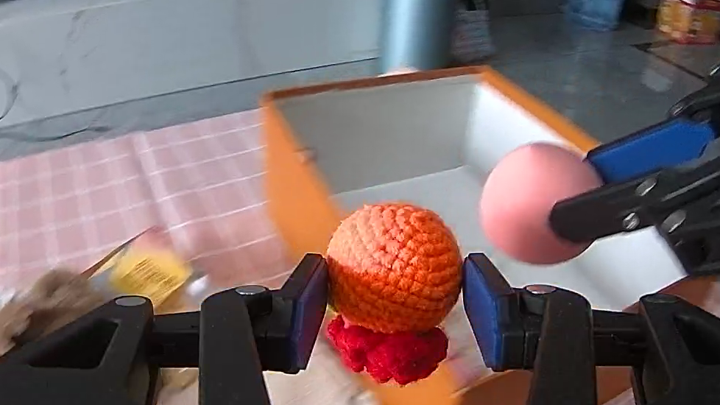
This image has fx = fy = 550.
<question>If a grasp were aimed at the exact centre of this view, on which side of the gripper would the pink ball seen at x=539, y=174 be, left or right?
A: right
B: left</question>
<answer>A</answer>
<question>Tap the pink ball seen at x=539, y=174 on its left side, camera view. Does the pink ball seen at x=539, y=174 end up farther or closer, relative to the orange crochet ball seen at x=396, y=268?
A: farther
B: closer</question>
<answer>A</answer>
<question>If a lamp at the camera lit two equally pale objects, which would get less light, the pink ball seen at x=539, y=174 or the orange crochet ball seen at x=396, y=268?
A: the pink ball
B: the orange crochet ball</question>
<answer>A</answer>
